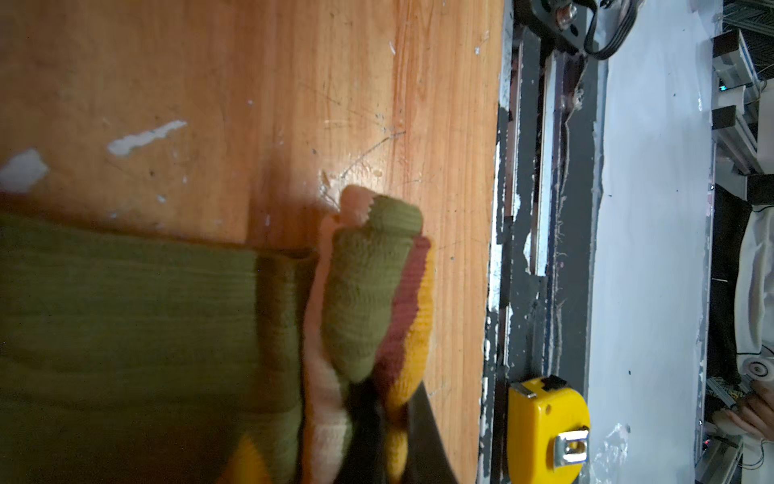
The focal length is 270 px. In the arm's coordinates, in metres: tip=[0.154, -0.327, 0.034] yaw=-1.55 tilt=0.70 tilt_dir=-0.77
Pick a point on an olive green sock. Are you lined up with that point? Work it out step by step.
Olive green sock: at (125, 313)
Where the gripper would land, going straight down: (363, 364)
Gap right in the picture ≈ -0.070 m
Gap up in the picture ≈ 0.031 m
Picture right, in the arm's axes = (cos(yaw), sin(yaw)) = (cos(-1.55), sin(-1.55)) = (0.021, -1.000)
Picture up, in the arm's axes = (-sin(yaw), cos(yaw)) = (1.000, 0.021)
Move = gap right * picture right + gap up * picture up = -0.070 * (0.021, -1.000) + 0.031 * (1.000, 0.021) = (0.030, 0.071) m
Target = tip + move = (0.154, -0.327) + (0.030, 0.071) = (0.184, -0.256) m
Distance to move = sqrt(0.030^2 + 0.071^2) = 0.077 m
Lined up (within 0.02 m)? 0.077 >= 0.02, so no
